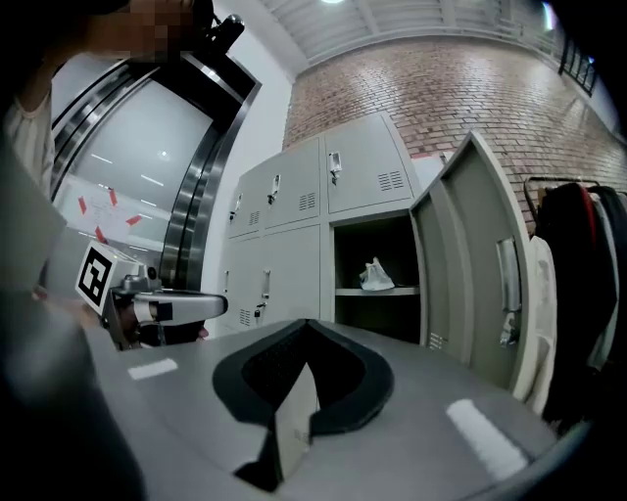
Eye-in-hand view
### Who is nearer to the camera, the point located at (x=377, y=276) or the surface at (x=215, y=210)?
The point located at (x=377, y=276).

### How long would a straight line from the point located at (x=377, y=276) to the surface at (x=331, y=146) be?
532 millimeters.

### The surface at (x=388, y=290) vs the surface at (x=331, y=146): is the first one nearer the camera? (yes/no)
Yes.

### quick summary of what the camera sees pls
A fisheye wrist view of grey metal lockers with one door open, a brick wall behind, clothes on a rack to the right and a gripper device with a black-and-white marker on the left.

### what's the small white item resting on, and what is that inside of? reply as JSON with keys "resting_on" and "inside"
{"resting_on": "shelf", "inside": "open grey locker"}

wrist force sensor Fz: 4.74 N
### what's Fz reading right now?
4.74 N

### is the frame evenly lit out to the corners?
No, the corners fall off to black around the fisheye view.

